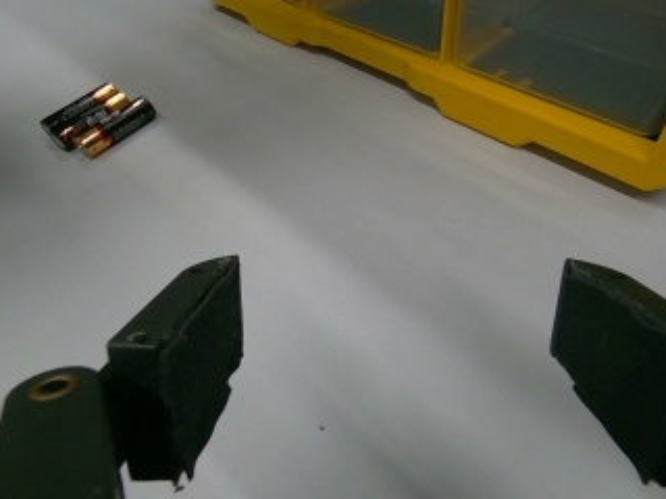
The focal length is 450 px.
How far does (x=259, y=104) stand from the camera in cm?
29.2

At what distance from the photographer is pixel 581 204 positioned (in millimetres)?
207

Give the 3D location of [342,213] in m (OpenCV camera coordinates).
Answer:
(0.005, -0.018, 0.219)

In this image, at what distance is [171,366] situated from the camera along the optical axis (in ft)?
0.22

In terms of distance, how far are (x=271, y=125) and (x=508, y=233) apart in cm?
15.4

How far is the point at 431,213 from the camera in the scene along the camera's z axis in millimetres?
213

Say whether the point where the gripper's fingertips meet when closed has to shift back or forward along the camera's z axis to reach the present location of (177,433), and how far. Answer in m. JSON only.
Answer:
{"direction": "back", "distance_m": 0.043}

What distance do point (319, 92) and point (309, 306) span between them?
16.6 cm

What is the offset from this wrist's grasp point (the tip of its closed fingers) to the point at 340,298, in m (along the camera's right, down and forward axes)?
(-0.011, 0.014, 0.076)

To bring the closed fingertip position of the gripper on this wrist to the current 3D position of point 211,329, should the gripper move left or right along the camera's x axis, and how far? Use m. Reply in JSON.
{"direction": "left", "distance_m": 0.035}

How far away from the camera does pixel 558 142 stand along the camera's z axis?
0.717ft

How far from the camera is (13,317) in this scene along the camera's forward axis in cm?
19.9

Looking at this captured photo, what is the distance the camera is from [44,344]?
0.19m

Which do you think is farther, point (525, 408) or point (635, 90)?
point (635, 90)

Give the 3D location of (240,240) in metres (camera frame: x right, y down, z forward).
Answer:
(-0.043, -0.004, 0.215)

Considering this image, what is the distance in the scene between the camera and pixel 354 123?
0.27 meters

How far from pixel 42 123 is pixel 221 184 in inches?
4.95

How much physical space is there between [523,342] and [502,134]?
0.12m

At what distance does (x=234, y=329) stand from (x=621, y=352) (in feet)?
0.24

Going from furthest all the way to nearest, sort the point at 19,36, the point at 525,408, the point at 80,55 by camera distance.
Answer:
the point at 19,36 → the point at 80,55 → the point at 525,408

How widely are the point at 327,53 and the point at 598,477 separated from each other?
0.30 metres

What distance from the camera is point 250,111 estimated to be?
28.8cm

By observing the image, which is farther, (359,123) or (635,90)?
(359,123)

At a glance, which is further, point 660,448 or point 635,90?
point 635,90

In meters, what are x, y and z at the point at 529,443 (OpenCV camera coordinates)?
(0.063, 0.063, 0.142)

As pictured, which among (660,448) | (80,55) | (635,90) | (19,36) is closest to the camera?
(660,448)

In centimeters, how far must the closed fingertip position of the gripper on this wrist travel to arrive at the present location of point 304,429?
7.2
